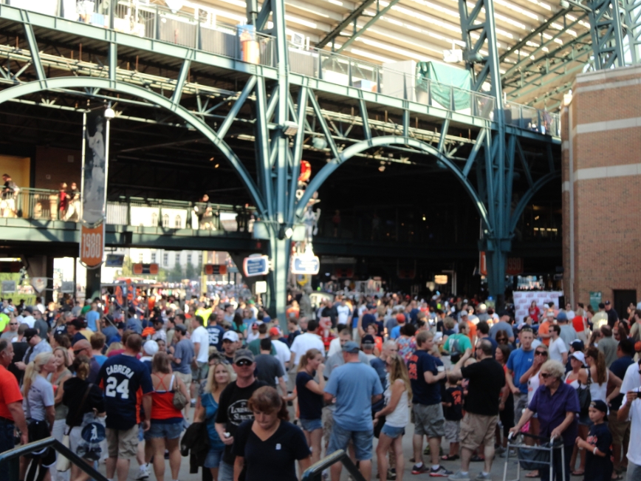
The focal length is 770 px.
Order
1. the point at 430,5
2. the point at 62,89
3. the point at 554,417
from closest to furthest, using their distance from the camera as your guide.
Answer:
the point at 554,417 < the point at 62,89 < the point at 430,5

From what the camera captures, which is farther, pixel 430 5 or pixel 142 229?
pixel 430 5

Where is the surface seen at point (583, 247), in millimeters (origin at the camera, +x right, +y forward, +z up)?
(9844, 28732, -249)

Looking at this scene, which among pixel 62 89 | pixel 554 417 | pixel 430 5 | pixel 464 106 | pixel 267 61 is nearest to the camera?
pixel 554 417

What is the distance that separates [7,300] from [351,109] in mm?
14166

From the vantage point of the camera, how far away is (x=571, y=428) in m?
7.74

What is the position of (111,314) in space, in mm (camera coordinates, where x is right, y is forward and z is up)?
(-5416, 20176, -1910)

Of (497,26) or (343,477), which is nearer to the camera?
(343,477)

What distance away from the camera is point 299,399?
8.58 m

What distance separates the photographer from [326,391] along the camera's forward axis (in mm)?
8165

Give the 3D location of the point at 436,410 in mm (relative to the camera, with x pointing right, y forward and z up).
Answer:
(1403, 9383, -2061)

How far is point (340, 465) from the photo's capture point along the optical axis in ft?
28.1

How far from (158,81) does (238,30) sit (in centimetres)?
308

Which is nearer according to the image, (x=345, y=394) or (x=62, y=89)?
(x=345, y=394)

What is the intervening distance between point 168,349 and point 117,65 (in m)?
13.2

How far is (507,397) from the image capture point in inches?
402

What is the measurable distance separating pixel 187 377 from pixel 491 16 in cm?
2436

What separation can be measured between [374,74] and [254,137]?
5.44 meters

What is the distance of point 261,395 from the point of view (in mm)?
5185

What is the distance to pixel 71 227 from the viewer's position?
24441 millimetres

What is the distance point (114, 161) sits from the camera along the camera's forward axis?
3377 cm

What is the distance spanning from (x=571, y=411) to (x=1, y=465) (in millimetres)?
5203

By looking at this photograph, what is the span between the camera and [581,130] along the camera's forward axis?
29077 millimetres
